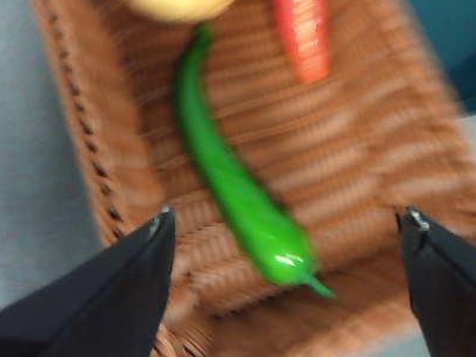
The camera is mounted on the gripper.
Q1. sideways + vertical offset from gripper axis to the pepper at (278,248)
A1. Left 0.005 m, down 0.085 m

Q2. How far is it, along the gripper's heading, from the fingertips to the pepper at (278,248)?
A2. 0.117 m

